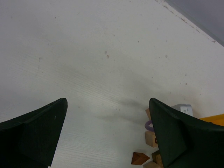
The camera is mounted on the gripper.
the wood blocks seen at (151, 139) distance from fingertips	8.9 in
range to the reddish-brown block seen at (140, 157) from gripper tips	9.1 in
